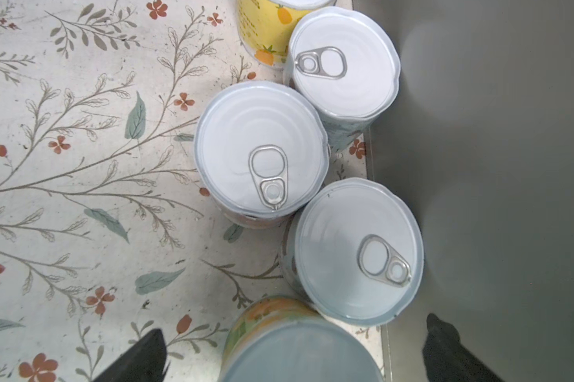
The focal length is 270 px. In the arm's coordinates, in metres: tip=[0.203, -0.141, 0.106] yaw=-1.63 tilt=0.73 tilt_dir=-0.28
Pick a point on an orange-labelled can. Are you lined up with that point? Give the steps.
Orange-labelled can: at (297, 377)
Going straight down, the gripper lands at: (285, 334)
Gap right in the image ≈ 0.005 m
Gap up in the image ≈ -0.015 m
Image right, in the arm's axes = (cos(yaw), sin(yaw)) = (cos(-1.63), sin(-1.63)) = (-0.059, -0.998)
Image up, in the arm's axes = (-sin(yaw), cos(yaw)) = (0.998, -0.059)
Move = gap right × image right + gap up × image up = 0.005 × (-0.059, -0.998) + (-0.015) × (0.998, -0.059) = (-0.015, -0.004) m
Target = tip + move = (0.203, -0.141) + (-0.015, -0.004) = (0.188, -0.145) m
Length of the move = √((-0.015)² + (-0.004)²) = 0.016 m
Lined up (within 0.02 m)? 0.016 < 0.02, so yes
